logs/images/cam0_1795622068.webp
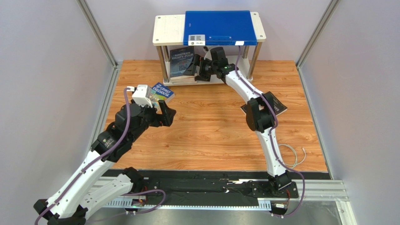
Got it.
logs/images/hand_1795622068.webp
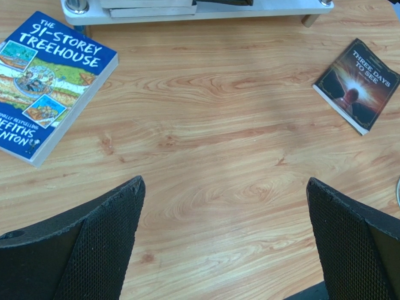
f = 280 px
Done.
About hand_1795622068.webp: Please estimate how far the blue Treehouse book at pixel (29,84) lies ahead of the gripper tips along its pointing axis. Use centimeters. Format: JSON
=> {"result_cm": 21.9}
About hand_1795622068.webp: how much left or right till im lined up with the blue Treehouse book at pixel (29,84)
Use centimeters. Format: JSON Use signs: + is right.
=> {"right_cm": -26.7}
